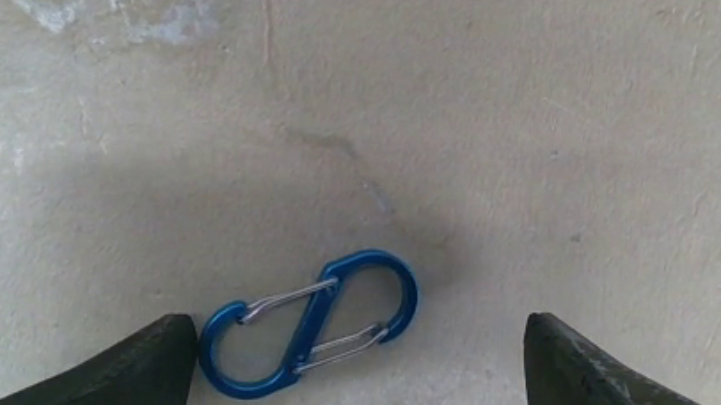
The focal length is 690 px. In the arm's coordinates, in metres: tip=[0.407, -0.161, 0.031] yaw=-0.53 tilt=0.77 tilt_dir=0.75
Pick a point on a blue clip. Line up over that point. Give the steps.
Blue clip: at (302, 357)
Spot straight below the gripper: (343, 313)
Error right in the picture: about -0.010 m
Error up in the picture: about -0.011 m
Picture right, in the arm's axes = (cos(yaw), sin(yaw)) = (cos(-0.53), sin(-0.53)) = (0.863, -0.506)
Picture up, in the arm's axes = (-sin(yaw), cos(yaw)) = (0.506, 0.863)
Move = error right * picture right + error up * picture up = -0.010 * (0.863, -0.506) + (-0.011) * (0.506, 0.863) = (-0.014, -0.004) m
Goal = tip + move = (0.407, -0.161) + (-0.014, -0.004) = (0.393, -0.165) m
Distance to move = sqrt((-0.014)^2 + (-0.004)^2) = 0.015 m
Lined up before the move (within 0.02 m)? 0.015 < 0.02, so yes
